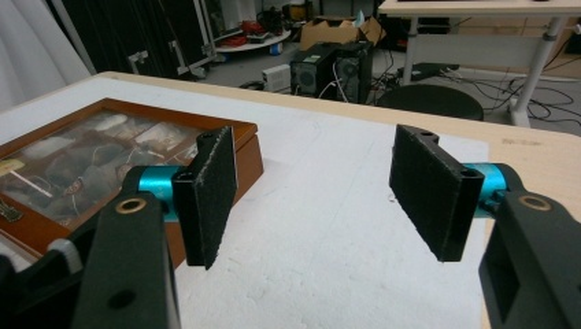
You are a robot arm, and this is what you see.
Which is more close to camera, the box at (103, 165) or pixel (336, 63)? the box at (103, 165)
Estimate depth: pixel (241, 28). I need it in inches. roughly 110.2 inches
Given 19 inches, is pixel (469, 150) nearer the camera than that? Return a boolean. true
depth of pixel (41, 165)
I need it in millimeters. roughly 305 millimeters
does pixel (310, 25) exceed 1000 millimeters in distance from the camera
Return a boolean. true
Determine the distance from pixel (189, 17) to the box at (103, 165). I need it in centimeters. roughly 231.6 centimeters
